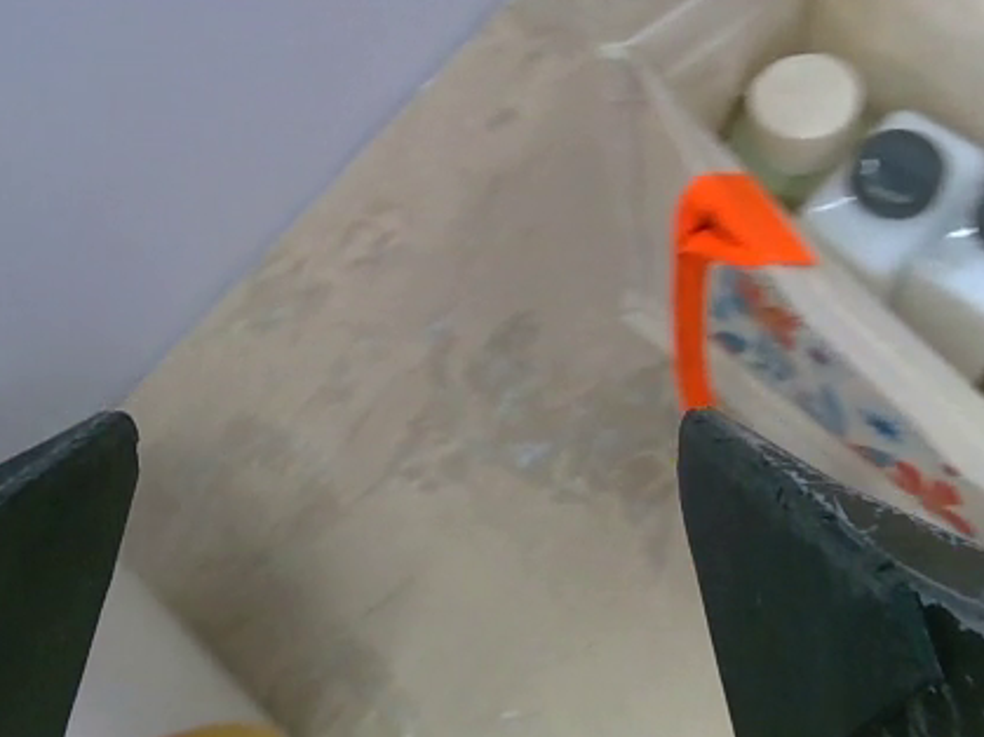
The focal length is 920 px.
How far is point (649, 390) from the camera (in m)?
0.532
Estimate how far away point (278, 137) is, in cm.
59.9
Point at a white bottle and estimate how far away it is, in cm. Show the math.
Position in the image: (917, 174)
Edge pixels: (855, 157), (937, 231)
Apparent size = √((937 − 855)² + (231 − 157)²) = 110 px
Real size ≈ 4.4 cm
Distance = focal length × real size ÷ apparent size = 920 × 4.4 ÷ 110 = 36.8 cm
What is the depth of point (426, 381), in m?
0.569
